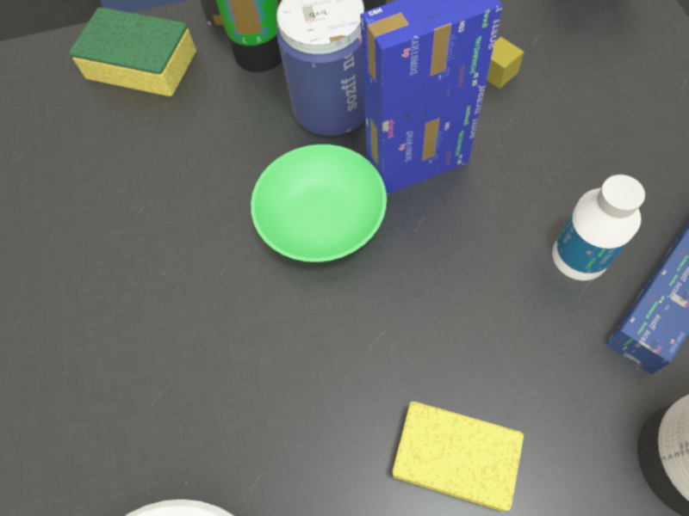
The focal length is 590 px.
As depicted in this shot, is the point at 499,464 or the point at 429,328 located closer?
the point at 499,464

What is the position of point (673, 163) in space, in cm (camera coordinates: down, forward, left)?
(-9.1, 56.8, -31.6)

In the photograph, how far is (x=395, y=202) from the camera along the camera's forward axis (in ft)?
1.87

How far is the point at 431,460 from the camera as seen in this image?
1.434 feet

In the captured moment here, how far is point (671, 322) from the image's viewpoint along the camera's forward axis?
1.522ft

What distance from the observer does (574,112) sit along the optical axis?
0.60m

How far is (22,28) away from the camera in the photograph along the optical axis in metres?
2.01

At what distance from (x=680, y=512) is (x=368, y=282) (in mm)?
297

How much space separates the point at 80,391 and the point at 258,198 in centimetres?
22.9

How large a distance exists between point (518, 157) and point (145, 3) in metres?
1.76

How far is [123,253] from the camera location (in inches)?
22.23

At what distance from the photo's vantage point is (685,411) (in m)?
0.40

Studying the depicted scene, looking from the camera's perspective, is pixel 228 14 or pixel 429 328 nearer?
pixel 429 328

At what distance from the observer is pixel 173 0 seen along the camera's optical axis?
1.96 meters

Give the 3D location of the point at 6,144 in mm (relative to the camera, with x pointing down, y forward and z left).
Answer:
(-122, 631, 361)

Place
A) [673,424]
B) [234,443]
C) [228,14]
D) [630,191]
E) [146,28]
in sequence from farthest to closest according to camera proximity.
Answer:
[146,28]
[228,14]
[234,443]
[630,191]
[673,424]

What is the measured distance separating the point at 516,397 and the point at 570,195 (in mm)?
204
